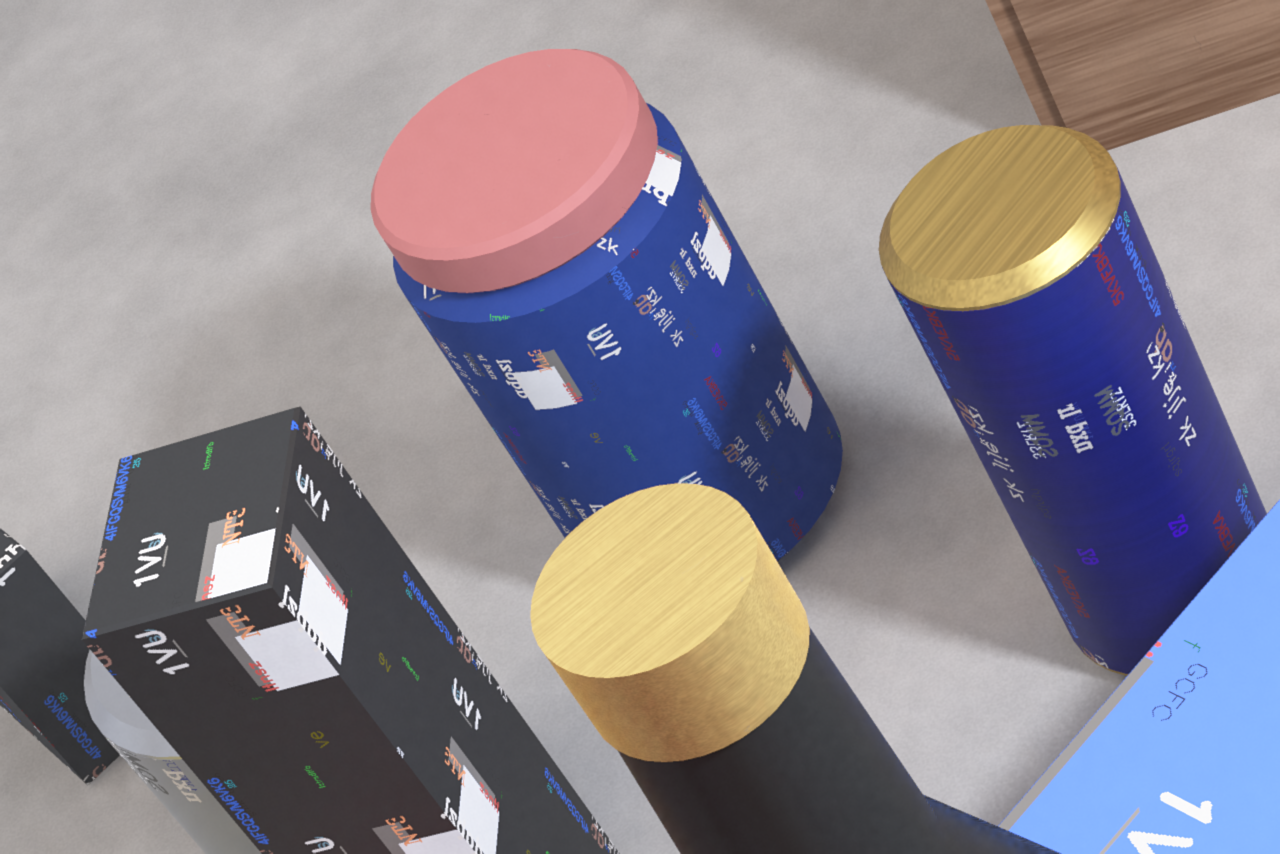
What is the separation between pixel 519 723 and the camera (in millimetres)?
669

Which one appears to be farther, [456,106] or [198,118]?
[198,118]

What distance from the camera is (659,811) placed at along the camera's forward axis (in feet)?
1.328

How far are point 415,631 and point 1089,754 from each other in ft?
0.445

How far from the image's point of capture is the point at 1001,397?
26.55 inches

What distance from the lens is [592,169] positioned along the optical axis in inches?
28.96

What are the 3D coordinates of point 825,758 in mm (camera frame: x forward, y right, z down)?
(398, 23, 41)

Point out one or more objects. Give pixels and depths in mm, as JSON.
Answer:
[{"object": "can", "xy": [1072, 378], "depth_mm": 668}]

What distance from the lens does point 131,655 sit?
59.0 centimetres

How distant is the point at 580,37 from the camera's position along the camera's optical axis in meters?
1.010

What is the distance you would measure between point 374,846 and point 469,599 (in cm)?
23.0

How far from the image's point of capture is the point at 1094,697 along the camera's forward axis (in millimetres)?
745

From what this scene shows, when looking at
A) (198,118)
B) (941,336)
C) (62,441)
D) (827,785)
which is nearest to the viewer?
(827,785)

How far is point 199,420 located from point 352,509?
349 millimetres

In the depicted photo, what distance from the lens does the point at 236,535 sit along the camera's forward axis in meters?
0.588

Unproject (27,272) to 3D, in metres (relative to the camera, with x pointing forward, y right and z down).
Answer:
(1.050, -0.201, -0.051)

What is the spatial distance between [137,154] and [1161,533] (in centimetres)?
47.8

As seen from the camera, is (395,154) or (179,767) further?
(395,154)
